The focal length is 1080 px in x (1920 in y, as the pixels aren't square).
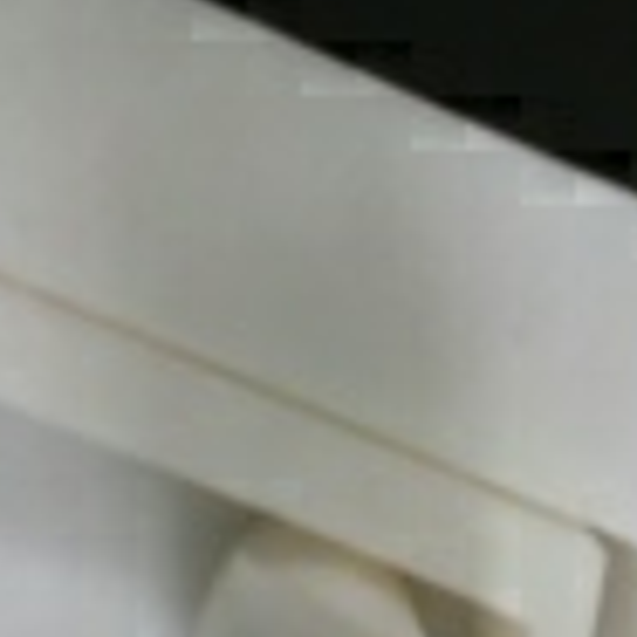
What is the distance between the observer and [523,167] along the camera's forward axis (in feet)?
0.363

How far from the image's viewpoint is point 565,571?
11.4 cm

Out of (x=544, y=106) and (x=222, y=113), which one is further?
(x=544, y=106)

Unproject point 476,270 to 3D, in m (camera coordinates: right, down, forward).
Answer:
(0.016, -0.003, 0.111)

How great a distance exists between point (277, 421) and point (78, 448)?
0.035 m

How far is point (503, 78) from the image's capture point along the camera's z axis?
138mm

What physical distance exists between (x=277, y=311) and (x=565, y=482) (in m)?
0.032

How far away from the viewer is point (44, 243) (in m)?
0.108

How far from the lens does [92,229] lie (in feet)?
0.355

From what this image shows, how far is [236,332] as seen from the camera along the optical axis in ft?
0.361

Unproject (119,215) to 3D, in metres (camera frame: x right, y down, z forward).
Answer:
(-0.020, -0.006, 0.108)

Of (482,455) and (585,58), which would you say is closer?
(482,455)

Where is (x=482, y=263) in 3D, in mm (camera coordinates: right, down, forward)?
(17, -3, 111)

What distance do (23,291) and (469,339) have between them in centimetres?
4.5

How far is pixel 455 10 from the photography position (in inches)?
5.40

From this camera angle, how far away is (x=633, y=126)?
14.0 centimetres

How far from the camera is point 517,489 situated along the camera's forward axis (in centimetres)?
11.3

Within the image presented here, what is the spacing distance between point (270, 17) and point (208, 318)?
0.112ft

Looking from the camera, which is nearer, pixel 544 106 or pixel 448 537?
pixel 448 537
